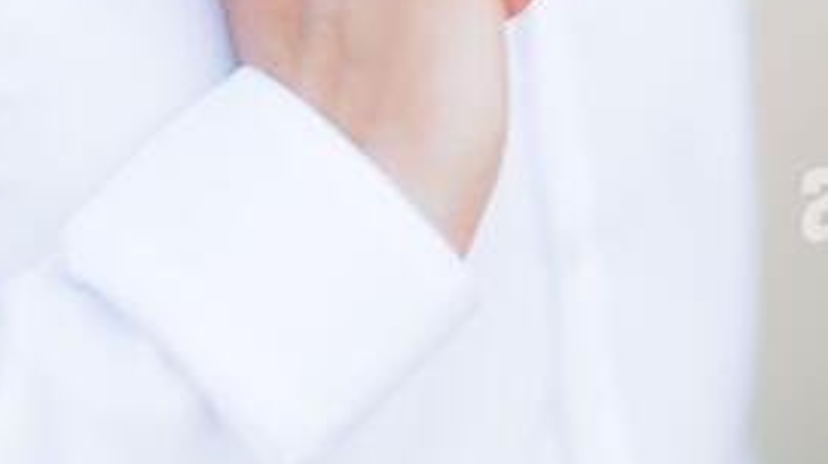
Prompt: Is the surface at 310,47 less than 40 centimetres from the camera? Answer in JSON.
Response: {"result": false}

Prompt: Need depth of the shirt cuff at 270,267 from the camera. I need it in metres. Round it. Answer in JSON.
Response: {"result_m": 0.79}

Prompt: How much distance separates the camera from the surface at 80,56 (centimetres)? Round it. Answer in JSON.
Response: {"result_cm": 86}

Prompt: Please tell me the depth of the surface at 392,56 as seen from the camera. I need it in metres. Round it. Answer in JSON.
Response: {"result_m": 0.82}

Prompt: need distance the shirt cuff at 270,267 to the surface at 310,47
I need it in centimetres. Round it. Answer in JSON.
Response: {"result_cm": 7}

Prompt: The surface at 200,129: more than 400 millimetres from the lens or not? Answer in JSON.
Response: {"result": true}

